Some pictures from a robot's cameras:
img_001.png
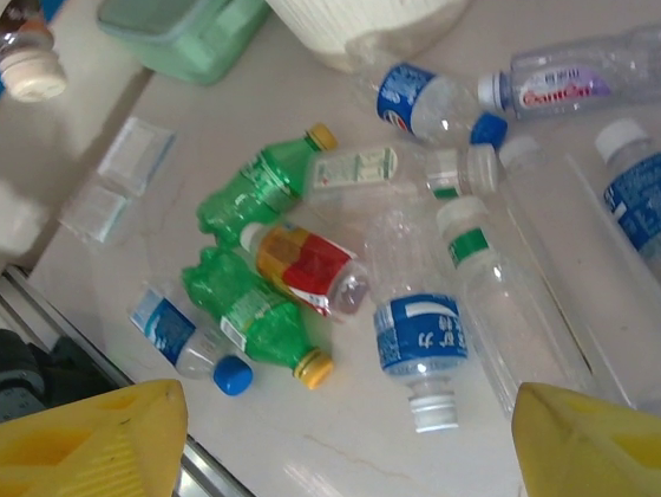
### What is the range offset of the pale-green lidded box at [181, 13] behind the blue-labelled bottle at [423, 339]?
0.246 meters

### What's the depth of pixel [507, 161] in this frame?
0.355 meters

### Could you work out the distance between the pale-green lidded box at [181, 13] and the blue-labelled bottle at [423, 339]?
0.490 meters

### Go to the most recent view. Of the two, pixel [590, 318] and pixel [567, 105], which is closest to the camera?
pixel [590, 318]

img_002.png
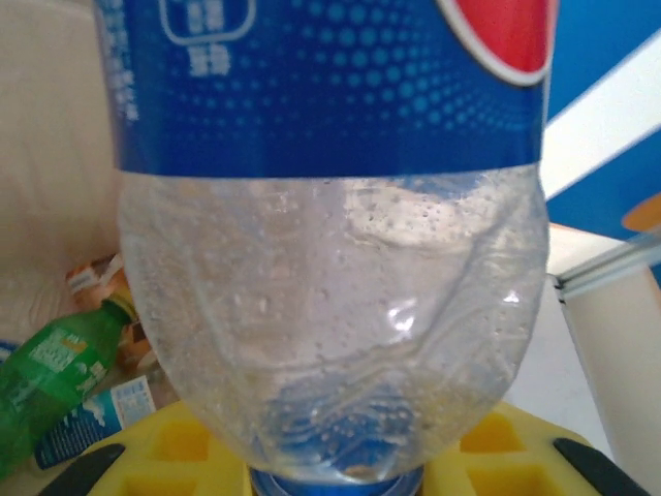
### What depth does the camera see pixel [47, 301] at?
0.390 meters

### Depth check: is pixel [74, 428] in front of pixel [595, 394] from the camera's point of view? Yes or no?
yes

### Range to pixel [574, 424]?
0.634 meters

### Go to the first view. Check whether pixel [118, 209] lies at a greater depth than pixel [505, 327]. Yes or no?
yes

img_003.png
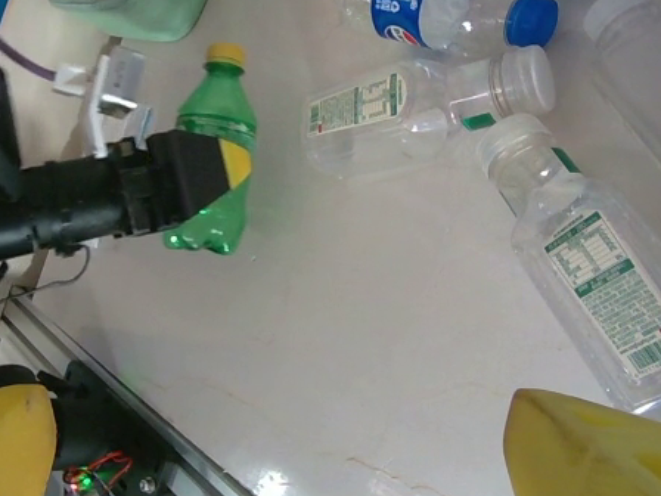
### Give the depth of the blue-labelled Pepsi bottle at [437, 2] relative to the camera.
0.365 meters

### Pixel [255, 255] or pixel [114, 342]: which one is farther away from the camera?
pixel [114, 342]

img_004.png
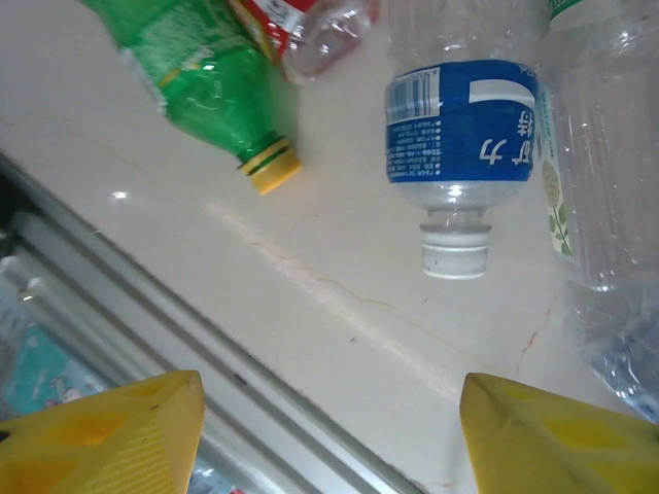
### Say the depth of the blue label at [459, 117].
0.153 meters

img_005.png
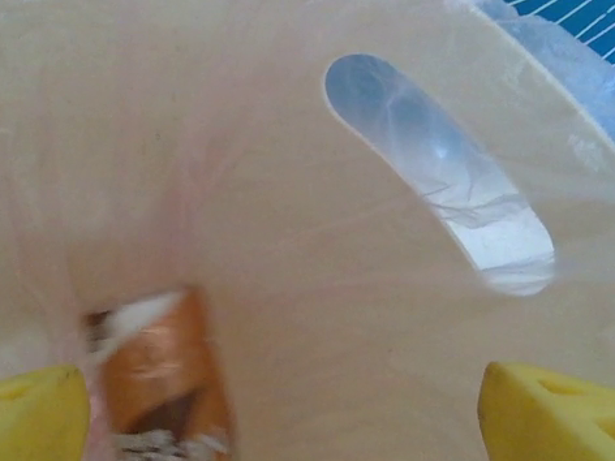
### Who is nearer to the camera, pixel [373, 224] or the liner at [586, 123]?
the liner at [586, 123]

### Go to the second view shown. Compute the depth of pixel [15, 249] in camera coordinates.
0.355 meters

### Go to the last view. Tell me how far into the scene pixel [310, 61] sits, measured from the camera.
0.152 meters

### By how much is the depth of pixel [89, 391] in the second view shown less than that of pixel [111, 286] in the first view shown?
0.262 meters

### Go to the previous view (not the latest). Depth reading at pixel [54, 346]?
0.306 meters

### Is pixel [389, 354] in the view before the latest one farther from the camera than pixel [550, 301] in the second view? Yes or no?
no

